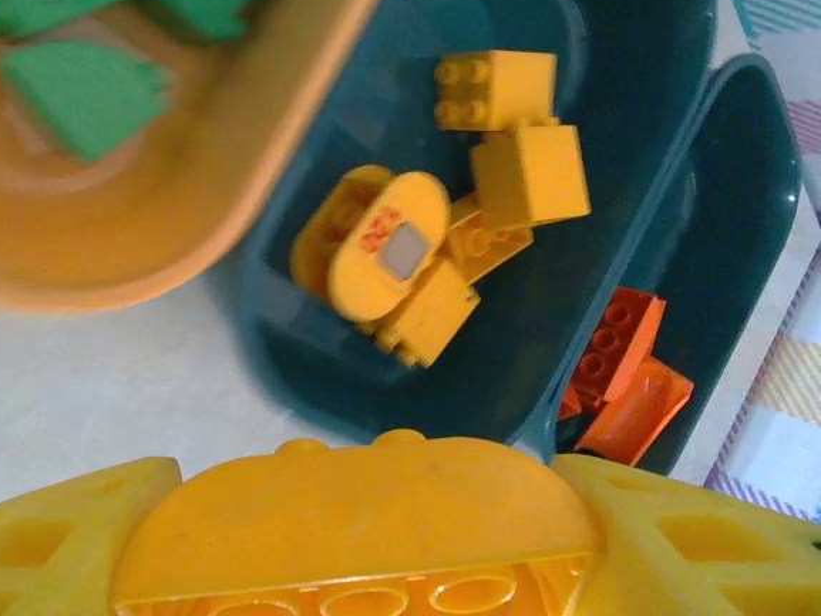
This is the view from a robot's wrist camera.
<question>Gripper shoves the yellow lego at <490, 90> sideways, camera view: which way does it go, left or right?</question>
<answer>right</answer>
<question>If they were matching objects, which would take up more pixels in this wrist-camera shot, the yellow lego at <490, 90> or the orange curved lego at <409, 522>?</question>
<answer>the orange curved lego</answer>
